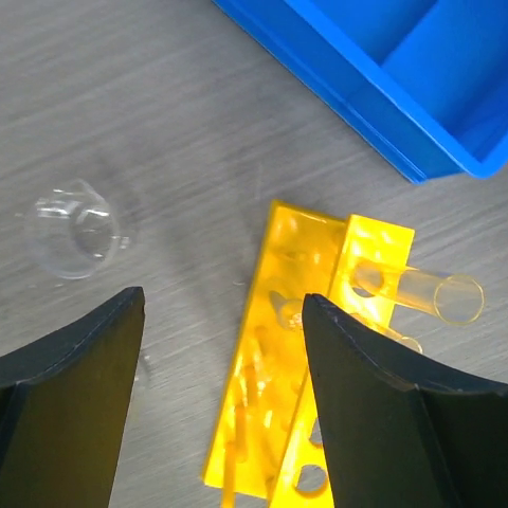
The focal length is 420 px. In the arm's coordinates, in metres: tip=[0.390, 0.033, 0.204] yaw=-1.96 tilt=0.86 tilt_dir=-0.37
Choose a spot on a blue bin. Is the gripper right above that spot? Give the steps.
Blue bin: pixel (447, 84)
Where the gripper would land: (231, 273)
Gap right in the picture ≈ 0.167 m
Gap up in the picture ≈ 0.149 m
Picture right, in the arm's axes = (cos(yaw), sin(yaw)) = (cos(-1.96), sin(-1.96)) = (-0.379, -0.925)
Picture up, in the arm's axes = (-sin(yaw), cos(yaw)) = (0.925, -0.379)
Move = gap right * picture right + gap up * picture up = 0.167 * (-0.379, -0.925) + 0.149 * (0.925, -0.379) = (0.075, -0.211) m
Target = tip + move = (0.390, 0.033) + (0.075, -0.211) = (0.465, -0.178) m
Distance to move = sqrt(0.075^2 + (-0.211)^2) = 0.224 m
Lined up (within 0.02 m)? 0.224 >= 0.02, so no
